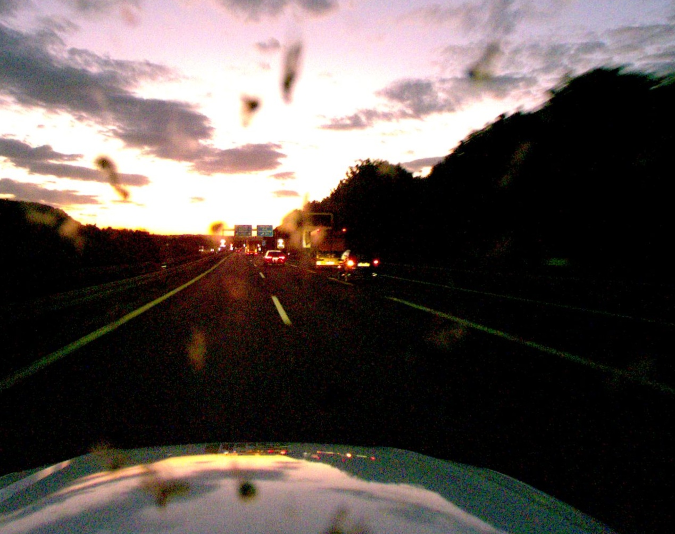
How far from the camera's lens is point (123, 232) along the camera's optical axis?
19348mm

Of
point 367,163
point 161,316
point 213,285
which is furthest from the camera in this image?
point 367,163

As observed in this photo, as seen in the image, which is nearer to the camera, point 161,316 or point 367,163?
point 161,316

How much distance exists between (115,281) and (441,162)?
159 feet

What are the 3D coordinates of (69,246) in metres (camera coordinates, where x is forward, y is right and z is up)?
(13.03, -7.26, 0.53)

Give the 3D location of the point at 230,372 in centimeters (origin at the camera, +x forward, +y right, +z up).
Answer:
(654, -137, -135)

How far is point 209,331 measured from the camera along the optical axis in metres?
9.78

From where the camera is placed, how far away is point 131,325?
10400mm

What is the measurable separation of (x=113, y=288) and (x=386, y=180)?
61.0 meters

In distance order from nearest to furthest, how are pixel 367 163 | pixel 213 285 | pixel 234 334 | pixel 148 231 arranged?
pixel 234 334 < pixel 148 231 < pixel 213 285 < pixel 367 163

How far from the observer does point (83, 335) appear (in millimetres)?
9239

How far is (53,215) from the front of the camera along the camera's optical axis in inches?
430

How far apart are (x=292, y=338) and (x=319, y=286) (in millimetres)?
13298

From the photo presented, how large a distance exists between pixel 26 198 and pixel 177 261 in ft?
53.8

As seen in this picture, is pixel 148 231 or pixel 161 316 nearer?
pixel 161 316

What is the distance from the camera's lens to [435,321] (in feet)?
37.0

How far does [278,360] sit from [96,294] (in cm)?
660

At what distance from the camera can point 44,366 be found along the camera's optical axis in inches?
247

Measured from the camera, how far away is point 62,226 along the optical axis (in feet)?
35.8

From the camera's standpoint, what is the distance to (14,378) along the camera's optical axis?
5752 mm

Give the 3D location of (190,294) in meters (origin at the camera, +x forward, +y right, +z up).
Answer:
(17.97, -5.26, -0.99)

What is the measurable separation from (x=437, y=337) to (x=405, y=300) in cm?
668
